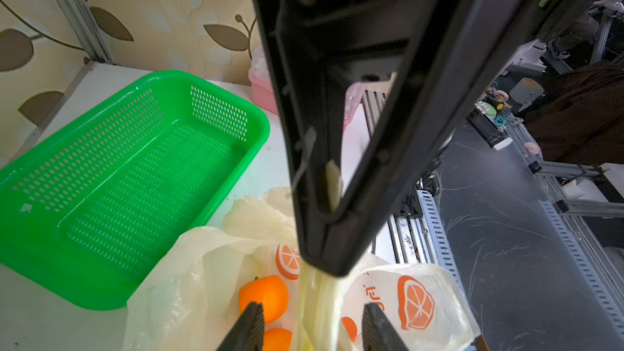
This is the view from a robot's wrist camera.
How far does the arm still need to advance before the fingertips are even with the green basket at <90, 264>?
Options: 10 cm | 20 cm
20 cm
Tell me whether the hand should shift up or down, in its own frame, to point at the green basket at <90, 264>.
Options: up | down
down
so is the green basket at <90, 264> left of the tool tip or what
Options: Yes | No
Yes
